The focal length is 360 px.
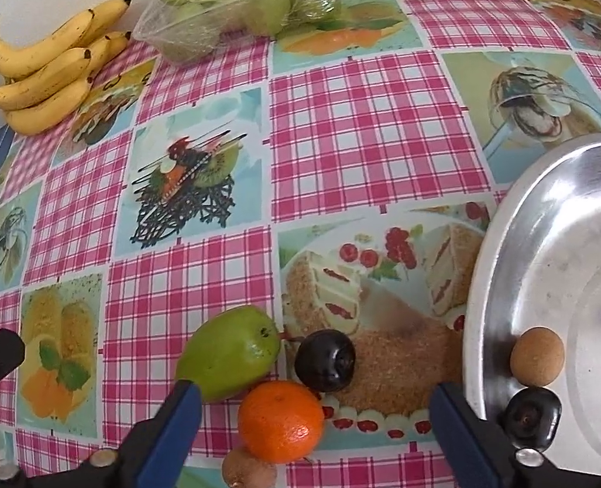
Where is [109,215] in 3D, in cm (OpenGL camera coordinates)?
(-14.7, 2.6, -25.0)

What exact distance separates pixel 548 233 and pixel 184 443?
0.609ft

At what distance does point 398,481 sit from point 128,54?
1.630ft

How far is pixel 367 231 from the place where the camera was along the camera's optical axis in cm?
18.6

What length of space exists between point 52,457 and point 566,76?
0.48m

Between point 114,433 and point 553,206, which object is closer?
point 553,206

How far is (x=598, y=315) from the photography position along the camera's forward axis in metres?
0.13

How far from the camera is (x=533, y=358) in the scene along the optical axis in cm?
12.1

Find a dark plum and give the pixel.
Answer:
(325,361)

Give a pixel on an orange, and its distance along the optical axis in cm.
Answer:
(281, 420), 13.1 cm

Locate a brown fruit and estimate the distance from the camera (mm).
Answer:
(249, 472), 133 mm

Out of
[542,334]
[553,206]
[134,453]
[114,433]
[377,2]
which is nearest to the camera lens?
[134,453]

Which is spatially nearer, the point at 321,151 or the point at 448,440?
the point at 448,440

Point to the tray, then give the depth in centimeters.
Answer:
(507, 263), 13.8 centimeters

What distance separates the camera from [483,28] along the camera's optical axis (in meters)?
0.23

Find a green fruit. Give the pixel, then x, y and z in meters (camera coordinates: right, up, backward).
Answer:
(229, 350), at (-0.031, -0.046, -0.148)

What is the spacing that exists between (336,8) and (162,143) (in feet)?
0.60

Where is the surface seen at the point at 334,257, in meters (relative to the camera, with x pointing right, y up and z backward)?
(0.018, -0.007, -0.186)

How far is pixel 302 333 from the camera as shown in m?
0.17

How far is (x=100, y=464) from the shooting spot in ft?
0.20

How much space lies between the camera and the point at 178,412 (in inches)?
3.48

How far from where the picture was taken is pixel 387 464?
5.44 inches
